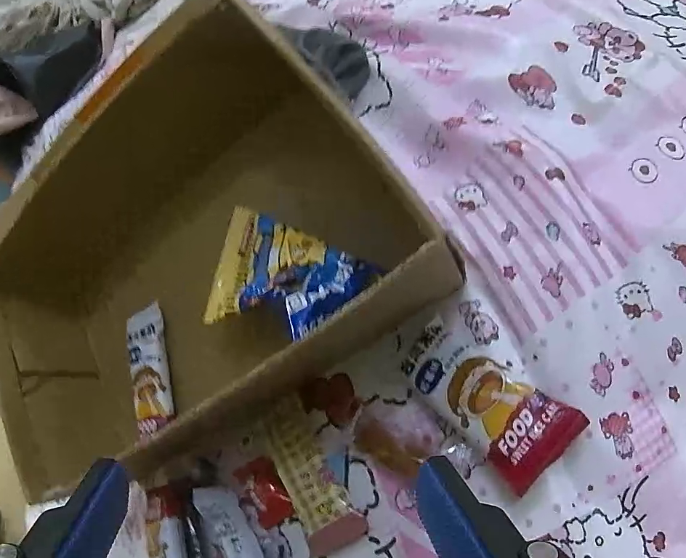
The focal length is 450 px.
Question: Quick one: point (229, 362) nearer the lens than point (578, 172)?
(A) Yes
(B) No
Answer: (B) No

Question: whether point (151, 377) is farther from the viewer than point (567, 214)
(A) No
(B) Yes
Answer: (B) Yes

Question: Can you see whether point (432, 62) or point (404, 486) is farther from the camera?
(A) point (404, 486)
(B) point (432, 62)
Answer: (B) point (432, 62)

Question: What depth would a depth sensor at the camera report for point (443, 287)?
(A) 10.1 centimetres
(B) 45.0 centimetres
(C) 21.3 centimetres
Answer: (C) 21.3 centimetres

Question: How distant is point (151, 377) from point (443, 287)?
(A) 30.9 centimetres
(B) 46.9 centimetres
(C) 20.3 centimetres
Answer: (C) 20.3 centimetres

